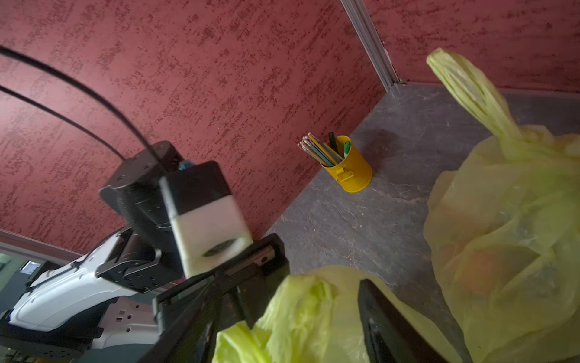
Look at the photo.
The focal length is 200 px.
Give the straight-line distance between the yellow pencil cup at column 351, row 173 and the tool tip. Measure in m. Round it. Reply in plain English. -> 0.43 m away.
Give the straight-line distance between the tied yellow bag at column 502, row 228 and the tool tip. Measure in m. Round it. Reply in plain English. -> 0.24 m away.
